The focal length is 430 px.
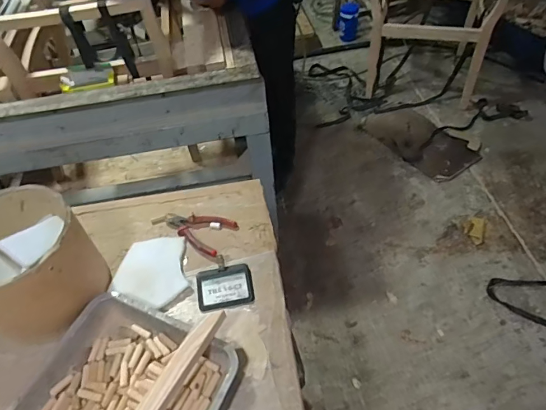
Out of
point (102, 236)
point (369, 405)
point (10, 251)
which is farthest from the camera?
point (369, 405)

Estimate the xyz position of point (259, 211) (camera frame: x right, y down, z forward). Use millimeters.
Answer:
(-29, 13, 919)

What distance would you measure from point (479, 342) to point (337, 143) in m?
1.062

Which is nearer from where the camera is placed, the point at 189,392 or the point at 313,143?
the point at 189,392

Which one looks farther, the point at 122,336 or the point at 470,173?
the point at 470,173

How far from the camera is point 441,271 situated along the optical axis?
1.685 meters

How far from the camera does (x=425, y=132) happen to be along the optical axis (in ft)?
6.876

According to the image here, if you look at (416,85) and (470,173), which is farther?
(416,85)

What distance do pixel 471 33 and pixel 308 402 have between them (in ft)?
6.051

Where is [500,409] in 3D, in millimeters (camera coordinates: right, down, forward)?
(695, 625, 1352)

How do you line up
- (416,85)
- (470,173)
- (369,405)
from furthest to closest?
(416,85) → (470,173) → (369,405)

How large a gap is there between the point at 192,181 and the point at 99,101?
395 millimetres

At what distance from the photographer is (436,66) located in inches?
96.31

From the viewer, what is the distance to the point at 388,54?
7.857 feet

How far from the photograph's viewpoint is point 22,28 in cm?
142.8

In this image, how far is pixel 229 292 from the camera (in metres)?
0.803

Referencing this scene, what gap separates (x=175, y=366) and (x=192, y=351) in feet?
0.109

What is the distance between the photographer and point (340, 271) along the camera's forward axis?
169.0 centimetres

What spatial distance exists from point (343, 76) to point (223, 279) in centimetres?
193.2

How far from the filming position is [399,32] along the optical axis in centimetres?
223.0

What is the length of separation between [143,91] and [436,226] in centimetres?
128.6

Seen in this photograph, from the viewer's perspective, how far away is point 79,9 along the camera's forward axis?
3.464 ft

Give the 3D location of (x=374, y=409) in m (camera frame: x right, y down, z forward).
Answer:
(0.320, 0.645, 1.390)
